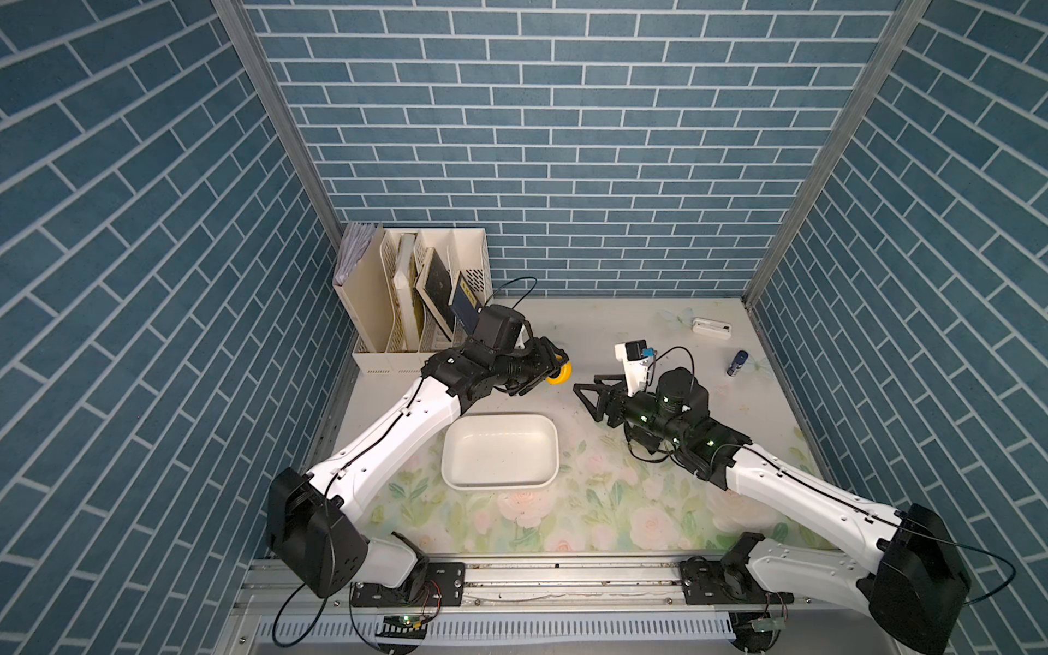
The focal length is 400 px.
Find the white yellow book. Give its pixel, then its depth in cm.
(408, 282), 89.8 cm
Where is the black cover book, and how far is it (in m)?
(434, 286), 1.009 m
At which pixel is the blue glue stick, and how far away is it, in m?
(742, 356), 0.992 m
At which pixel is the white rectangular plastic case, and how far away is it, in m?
(717, 329), 1.138 m
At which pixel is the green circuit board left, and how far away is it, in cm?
(404, 625), 72.6 cm
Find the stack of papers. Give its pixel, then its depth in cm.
(357, 237), 94.4 cm
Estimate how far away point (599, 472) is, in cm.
89.4
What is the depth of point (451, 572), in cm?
75.9
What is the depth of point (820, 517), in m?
0.472
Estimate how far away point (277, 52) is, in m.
0.768
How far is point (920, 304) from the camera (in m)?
0.713
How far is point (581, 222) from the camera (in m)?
1.067
